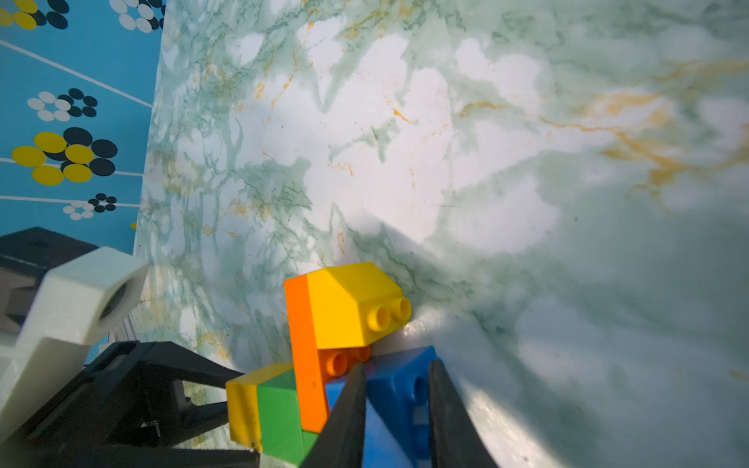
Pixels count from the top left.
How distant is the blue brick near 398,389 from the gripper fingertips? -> Around 8mm to the blue brick near 398,389.
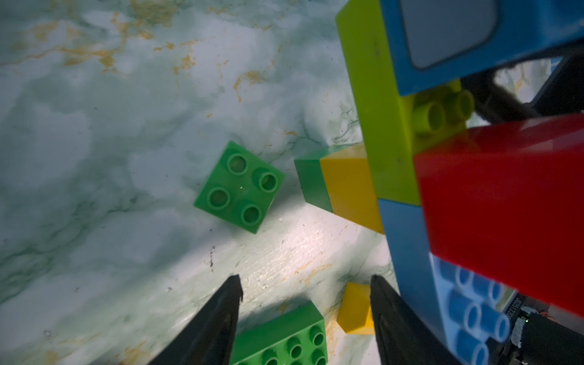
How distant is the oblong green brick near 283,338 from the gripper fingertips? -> Around 59mm to the oblong green brick near 283,338.
